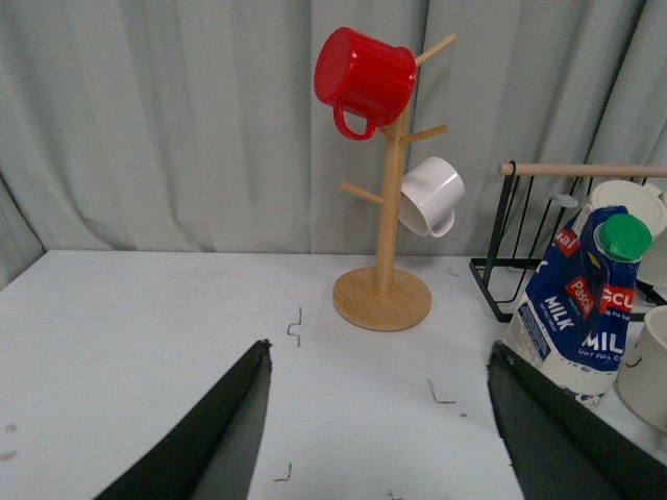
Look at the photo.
> To shift a digital zoom from framing the cup to framing the white mug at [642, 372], which horizontal direction must the view pan in the image, left or right? Answer in JSON.
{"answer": "right"}
> A tight bounding box around the white mug must grow to also include the cup. Which side edge has to be pushed outward, the right or left one? Answer in JSON.
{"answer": "left"}
> If the picture were flipped upside down, would the cup be below the wooden mug tree? Answer in JSON.
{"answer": "yes"}
